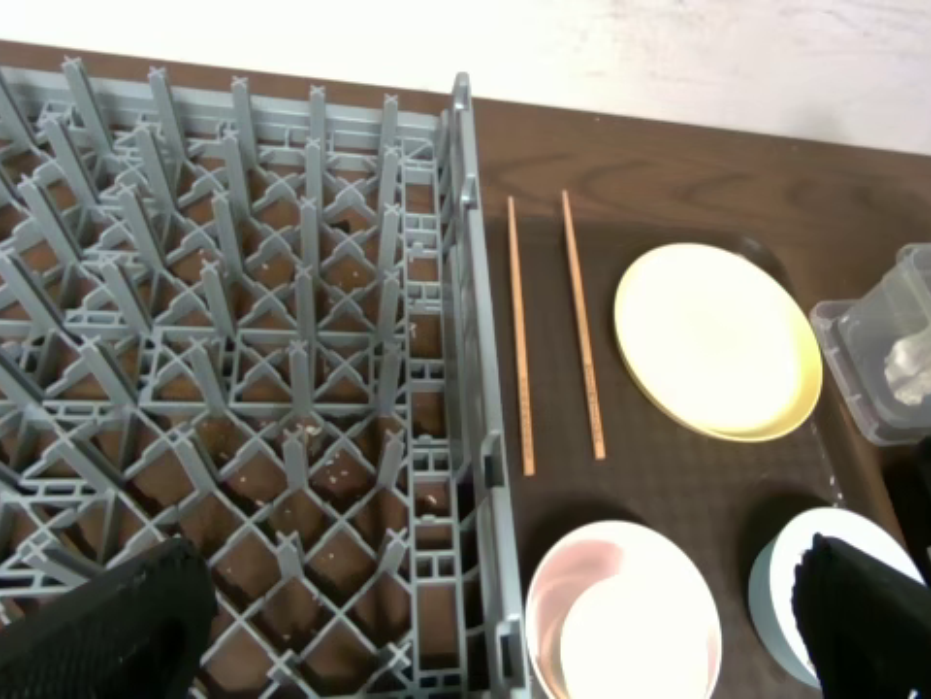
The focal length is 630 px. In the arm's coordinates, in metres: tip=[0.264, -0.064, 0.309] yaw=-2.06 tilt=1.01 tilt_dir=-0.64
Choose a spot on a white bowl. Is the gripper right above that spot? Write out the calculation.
White bowl: at (613, 550)
Going straight down, the gripper lands at: (362, 683)
Offset right in the image ≈ 0.144 m
Offset up in the image ≈ 0.076 m
Image right, in the arm's axes = (cos(yaw), sin(yaw)) = (cos(-2.06), sin(-2.06)) = (-0.470, -0.883)
Image up, in the arm's axes = (-sin(yaw), cos(yaw)) = (0.883, -0.470)
Move = offset right * image right + offset up * image up = 0.144 * (-0.470, -0.883) + 0.076 * (0.883, -0.470) = (-0.001, -0.163) m
Target = tip + move = (0.264, -0.064) + (-0.001, -0.163) = (0.263, -0.227) m
Length of the move = sqrt((-0.001)^2 + (-0.163)^2) = 0.163 m
Lined up (within 0.02 m)? 0.163 >= 0.02, so no
